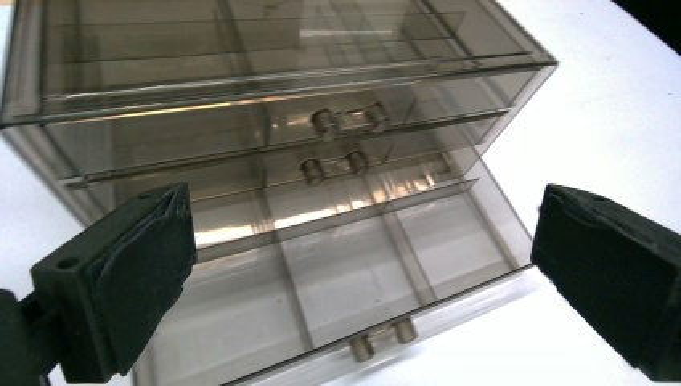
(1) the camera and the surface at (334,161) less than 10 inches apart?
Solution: yes
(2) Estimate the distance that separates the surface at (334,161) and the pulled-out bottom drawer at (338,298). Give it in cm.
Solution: 7.6 centimetres
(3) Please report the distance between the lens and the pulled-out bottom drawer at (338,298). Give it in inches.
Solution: 7.6 inches
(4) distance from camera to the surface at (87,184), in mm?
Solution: 133 millimetres
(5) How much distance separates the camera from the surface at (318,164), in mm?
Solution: 174 millimetres
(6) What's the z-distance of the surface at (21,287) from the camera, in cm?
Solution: 16.6 centimetres
